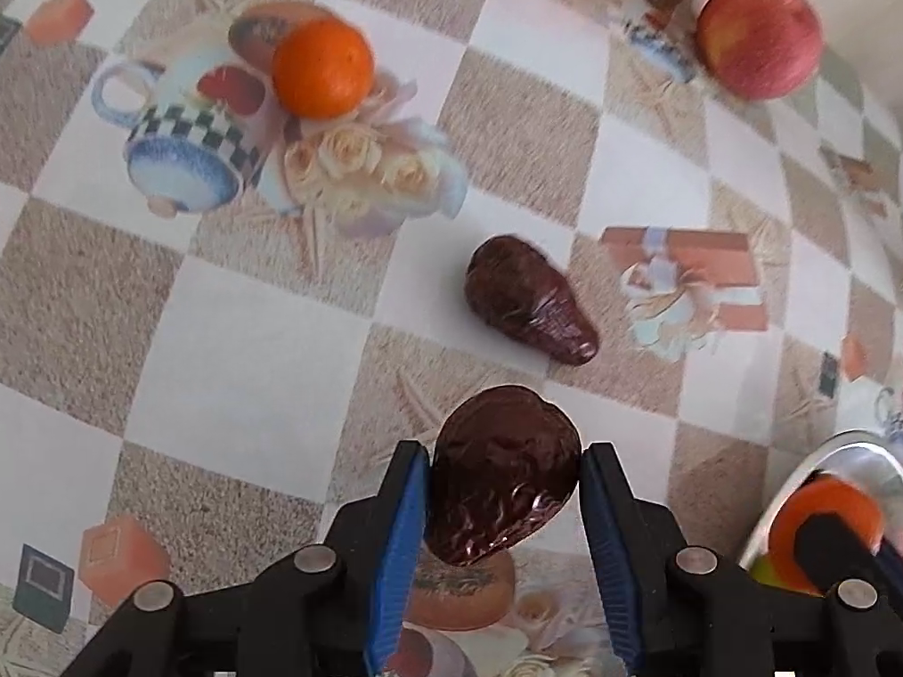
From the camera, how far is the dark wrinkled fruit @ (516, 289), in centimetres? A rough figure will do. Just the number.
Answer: 17
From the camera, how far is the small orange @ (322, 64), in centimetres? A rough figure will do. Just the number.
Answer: 16
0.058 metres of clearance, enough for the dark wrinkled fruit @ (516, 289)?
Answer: Yes
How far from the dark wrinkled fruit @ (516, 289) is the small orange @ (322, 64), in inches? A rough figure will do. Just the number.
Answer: 4
